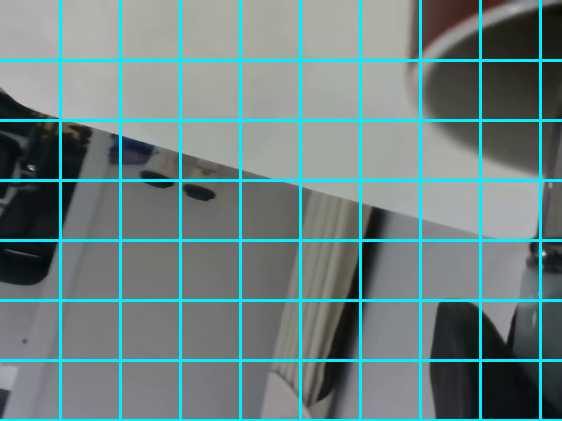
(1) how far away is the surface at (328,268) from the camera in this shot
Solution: 1.31 m
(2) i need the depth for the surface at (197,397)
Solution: 1.62 m
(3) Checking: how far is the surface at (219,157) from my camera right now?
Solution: 0.66 m
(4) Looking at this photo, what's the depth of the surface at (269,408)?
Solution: 1.34 m
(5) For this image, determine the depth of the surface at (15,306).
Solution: 2.29 m
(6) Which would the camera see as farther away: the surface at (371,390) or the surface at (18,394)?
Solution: the surface at (18,394)
